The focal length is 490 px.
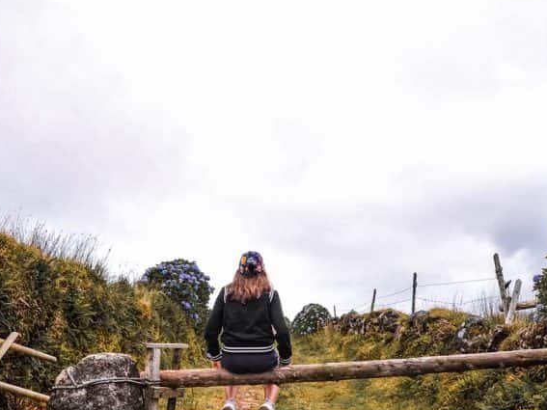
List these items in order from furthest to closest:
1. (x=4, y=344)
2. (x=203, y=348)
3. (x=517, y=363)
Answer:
(x=203, y=348)
(x=4, y=344)
(x=517, y=363)

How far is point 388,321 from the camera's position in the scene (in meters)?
13.8

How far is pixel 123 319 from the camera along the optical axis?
1045cm

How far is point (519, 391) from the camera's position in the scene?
6093 millimetres

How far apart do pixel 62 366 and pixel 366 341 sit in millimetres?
9310

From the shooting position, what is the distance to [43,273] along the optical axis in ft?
25.7

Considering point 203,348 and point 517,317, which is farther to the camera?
point 203,348

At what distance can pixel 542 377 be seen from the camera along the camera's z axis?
613 cm

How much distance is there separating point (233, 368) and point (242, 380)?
0.52ft

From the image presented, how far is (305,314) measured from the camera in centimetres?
2602

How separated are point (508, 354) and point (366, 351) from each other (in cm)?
930

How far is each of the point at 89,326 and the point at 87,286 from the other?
0.82m

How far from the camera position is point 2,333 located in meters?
6.63

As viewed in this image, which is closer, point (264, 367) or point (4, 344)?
point (264, 367)

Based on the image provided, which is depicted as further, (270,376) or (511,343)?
(511,343)

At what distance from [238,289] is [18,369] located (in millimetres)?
3838

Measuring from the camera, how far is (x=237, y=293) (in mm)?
5541

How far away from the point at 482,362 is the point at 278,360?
1.95m

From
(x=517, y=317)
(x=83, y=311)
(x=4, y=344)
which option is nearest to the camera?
(x=4, y=344)

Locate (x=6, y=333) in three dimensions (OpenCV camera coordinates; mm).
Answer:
(-3894, 1866, 6692)

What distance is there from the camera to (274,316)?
214 inches

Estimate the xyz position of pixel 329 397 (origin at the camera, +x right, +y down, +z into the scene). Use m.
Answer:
(1.19, 4.18, 10.36)

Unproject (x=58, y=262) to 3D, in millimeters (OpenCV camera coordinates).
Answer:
(-3938, 1063, 8599)
